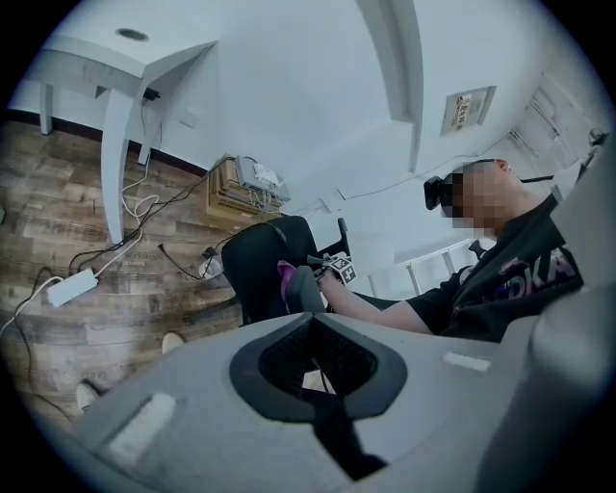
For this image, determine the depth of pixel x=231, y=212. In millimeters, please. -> approx. 863 millimeters
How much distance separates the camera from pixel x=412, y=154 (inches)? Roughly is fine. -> approx. 40 inches
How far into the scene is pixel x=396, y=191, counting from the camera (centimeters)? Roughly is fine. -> approx. 134 centimeters
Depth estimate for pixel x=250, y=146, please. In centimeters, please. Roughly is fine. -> approx. 77 centimeters
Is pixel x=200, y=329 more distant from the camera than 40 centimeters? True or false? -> true
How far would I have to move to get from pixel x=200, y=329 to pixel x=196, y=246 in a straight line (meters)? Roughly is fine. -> approx. 0.45 meters
